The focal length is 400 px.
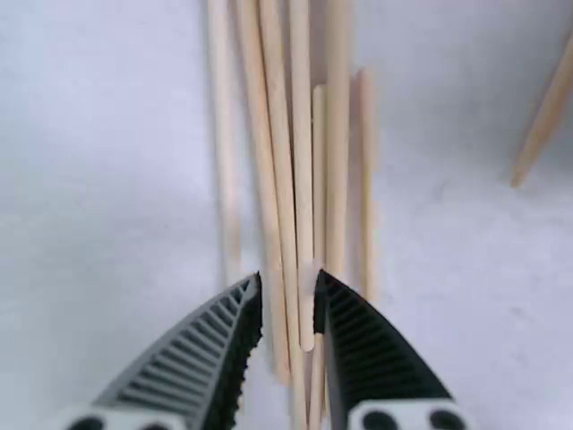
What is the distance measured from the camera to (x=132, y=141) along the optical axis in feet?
0.450

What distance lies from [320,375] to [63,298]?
11.1 cm

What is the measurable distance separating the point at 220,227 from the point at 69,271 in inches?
2.48

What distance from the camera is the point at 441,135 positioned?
0.447 ft

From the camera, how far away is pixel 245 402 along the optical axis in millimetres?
187

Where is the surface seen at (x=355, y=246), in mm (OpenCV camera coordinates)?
(26, 11, 154)

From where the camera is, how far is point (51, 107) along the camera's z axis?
13.3 cm

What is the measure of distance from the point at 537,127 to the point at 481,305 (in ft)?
0.235

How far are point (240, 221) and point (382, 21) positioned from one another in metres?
0.081

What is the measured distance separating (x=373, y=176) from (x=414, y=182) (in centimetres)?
1.5

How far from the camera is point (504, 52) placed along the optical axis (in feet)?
0.412

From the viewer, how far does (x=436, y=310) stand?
165mm

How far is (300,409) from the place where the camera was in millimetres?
184

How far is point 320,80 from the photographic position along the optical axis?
0.130 m

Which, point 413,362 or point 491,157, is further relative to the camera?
point 491,157

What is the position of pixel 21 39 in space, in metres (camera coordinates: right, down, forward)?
(-0.082, -0.054, 0.124)

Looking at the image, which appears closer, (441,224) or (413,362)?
(413,362)

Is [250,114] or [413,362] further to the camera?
[250,114]

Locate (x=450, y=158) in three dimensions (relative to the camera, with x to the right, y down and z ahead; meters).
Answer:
(0.056, -0.020, 0.139)

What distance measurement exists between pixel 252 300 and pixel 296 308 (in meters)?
0.049

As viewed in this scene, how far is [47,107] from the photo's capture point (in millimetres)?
132
